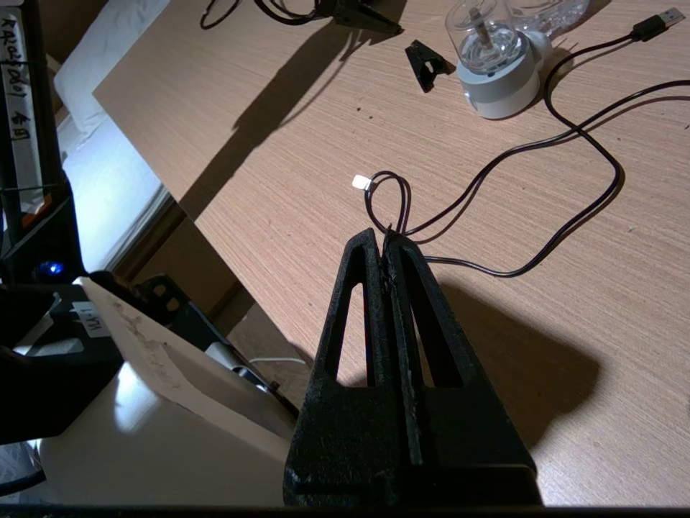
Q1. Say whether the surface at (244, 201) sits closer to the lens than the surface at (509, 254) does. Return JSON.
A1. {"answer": false}

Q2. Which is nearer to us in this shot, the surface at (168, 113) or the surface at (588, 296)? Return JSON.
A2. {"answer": "surface at (588, 296)"}

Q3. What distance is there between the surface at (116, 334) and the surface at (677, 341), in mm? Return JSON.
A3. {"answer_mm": 306}

